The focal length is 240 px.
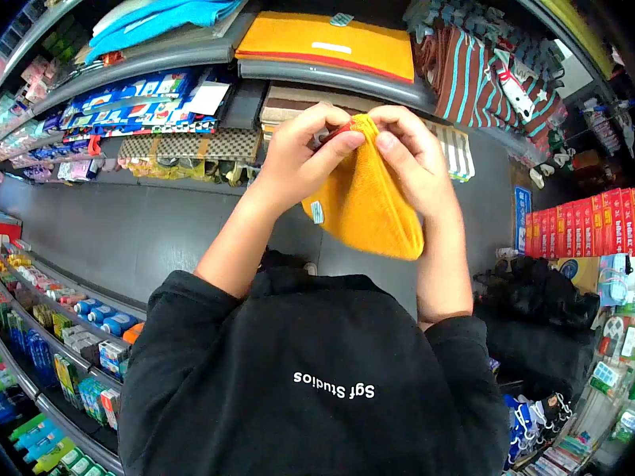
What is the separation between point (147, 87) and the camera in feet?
1.403

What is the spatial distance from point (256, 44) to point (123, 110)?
0.544 m

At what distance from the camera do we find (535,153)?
1.549 m

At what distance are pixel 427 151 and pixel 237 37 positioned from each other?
42.2 centimetres

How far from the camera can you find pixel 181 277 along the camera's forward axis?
0.271 meters

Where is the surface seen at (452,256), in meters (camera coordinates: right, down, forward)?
(0.163, 0.022, 0.262)

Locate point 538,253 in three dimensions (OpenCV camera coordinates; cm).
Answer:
(178.4, 10.8, 135.8)

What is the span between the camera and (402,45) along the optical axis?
1.255ft

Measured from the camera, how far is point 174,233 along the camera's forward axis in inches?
60.72

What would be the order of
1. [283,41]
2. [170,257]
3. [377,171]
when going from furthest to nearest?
[170,257] > [283,41] > [377,171]

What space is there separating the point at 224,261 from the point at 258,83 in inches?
22.81

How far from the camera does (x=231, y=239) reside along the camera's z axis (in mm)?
261

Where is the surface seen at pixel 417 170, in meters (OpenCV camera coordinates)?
(0.087, -0.059, 0.194)

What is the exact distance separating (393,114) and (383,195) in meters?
0.079

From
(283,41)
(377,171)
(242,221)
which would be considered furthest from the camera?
(283,41)

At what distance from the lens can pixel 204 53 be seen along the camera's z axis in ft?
1.090

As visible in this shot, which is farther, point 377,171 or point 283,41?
point 283,41

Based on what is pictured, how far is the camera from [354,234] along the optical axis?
1.003 feet

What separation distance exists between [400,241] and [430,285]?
3.56 inches

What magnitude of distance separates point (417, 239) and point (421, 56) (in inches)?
15.90

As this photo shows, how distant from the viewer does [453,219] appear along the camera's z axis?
0.231m

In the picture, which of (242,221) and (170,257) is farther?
(170,257)
